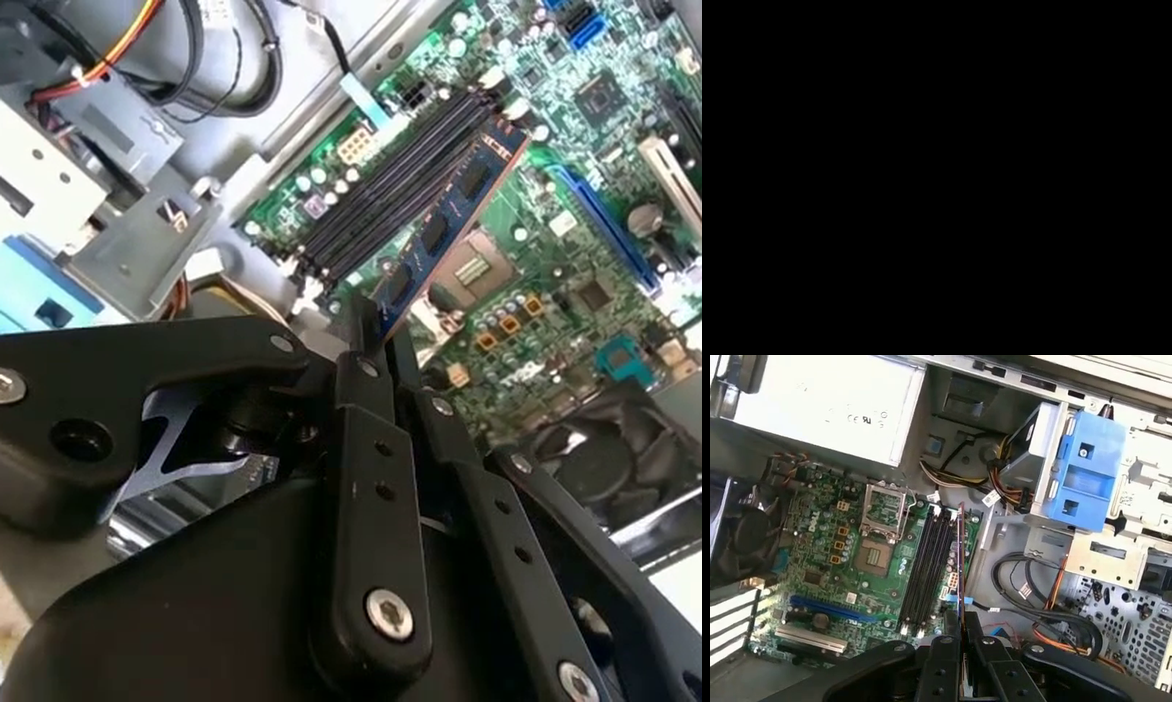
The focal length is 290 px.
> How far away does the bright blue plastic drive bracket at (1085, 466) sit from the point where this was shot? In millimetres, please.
207 mm.
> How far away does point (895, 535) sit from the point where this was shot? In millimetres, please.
355 mm.
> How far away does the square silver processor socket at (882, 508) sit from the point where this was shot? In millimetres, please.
358 mm.
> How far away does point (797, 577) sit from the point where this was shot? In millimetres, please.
359 mm.
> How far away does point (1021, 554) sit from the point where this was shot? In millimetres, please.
368 mm.
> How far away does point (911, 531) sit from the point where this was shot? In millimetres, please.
360 mm.
